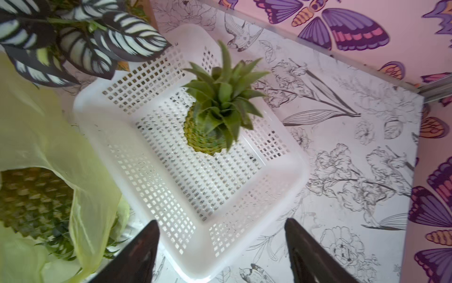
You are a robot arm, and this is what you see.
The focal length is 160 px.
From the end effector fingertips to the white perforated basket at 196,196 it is 26.4 cm.
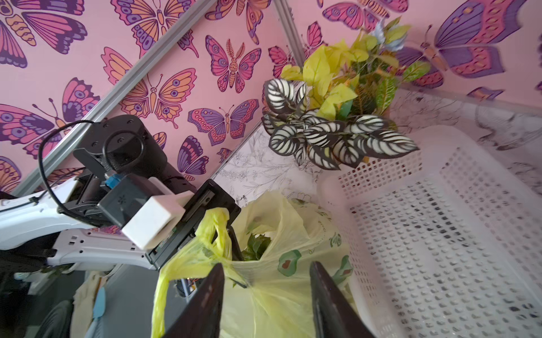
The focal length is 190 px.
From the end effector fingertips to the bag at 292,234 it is 11.2 cm.
